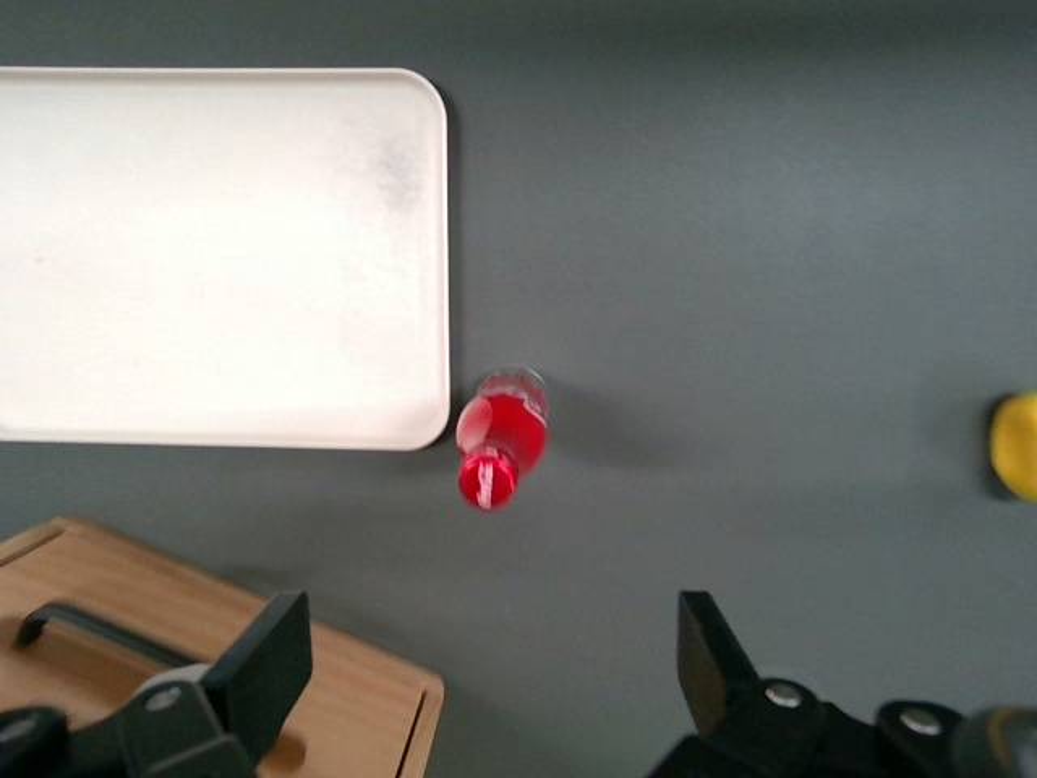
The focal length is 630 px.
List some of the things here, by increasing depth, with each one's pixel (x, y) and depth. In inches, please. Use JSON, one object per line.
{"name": "red bottle", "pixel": [501, 431], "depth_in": 12.6}
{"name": "wooden box", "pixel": [365, 710], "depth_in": 17.5}
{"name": "white rectangular tray", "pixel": [188, 256], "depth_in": 17.6}

